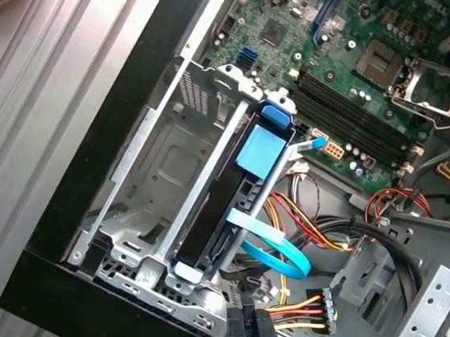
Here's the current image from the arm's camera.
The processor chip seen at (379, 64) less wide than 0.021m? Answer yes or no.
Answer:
no
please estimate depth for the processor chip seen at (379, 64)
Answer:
About 33.2cm from the camera.
